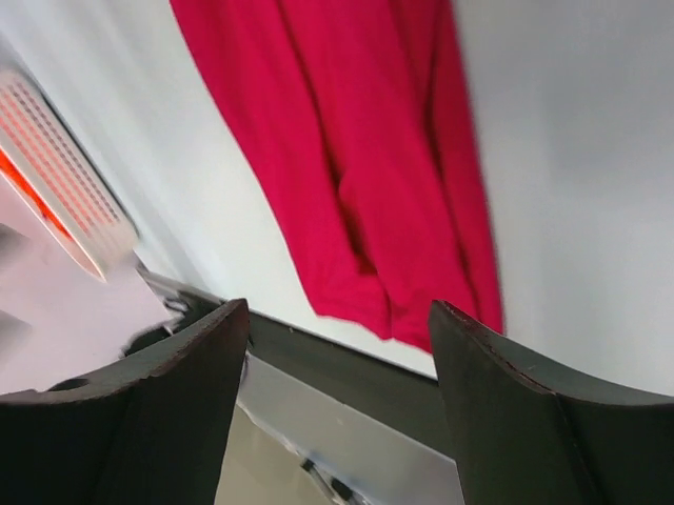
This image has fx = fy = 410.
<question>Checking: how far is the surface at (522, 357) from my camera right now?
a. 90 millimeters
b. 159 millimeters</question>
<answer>a</answer>
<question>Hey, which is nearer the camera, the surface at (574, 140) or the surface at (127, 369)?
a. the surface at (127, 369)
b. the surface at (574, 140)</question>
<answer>a</answer>
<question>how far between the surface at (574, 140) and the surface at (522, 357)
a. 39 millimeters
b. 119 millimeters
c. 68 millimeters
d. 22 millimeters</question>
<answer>b</answer>
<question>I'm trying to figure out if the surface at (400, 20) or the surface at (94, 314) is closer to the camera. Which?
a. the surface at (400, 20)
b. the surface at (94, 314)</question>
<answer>a</answer>
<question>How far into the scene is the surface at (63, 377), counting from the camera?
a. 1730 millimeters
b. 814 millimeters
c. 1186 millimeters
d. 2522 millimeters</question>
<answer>b</answer>
